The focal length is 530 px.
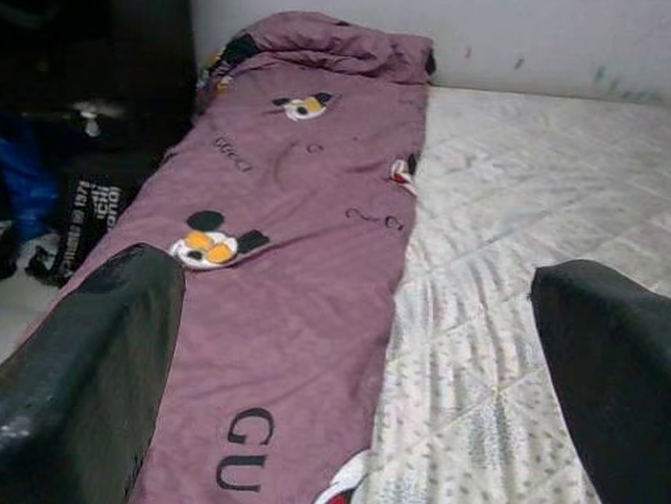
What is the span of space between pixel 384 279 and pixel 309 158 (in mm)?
334

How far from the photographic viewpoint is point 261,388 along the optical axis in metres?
0.547

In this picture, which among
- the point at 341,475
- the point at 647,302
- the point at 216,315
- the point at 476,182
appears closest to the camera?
the point at 647,302

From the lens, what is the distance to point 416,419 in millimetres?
552

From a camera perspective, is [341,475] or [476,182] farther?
[476,182]

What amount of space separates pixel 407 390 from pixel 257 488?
197 millimetres

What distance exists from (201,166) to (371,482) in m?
0.609

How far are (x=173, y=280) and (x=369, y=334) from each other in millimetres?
532

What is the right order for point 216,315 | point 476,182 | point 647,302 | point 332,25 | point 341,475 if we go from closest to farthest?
point 647,302
point 341,475
point 216,315
point 476,182
point 332,25

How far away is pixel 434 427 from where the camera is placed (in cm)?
54.6

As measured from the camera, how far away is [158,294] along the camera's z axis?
0.273 feet

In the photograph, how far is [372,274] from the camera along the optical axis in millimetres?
708

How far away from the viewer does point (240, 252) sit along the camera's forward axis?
744mm

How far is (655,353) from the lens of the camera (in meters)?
0.069

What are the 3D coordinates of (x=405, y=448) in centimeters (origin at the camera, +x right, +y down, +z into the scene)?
(6.9, 19.2, 52.6)

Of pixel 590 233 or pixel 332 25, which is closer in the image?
pixel 590 233

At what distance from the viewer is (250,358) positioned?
0.581m

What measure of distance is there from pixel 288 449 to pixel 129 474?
0.439 m

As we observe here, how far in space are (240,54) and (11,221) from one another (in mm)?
700

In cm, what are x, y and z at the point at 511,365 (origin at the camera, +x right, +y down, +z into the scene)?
(20.0, 12.9, 61.6)

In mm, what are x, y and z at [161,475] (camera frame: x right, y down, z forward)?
(-139, 179, 424)

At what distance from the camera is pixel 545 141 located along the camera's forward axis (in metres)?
1.099
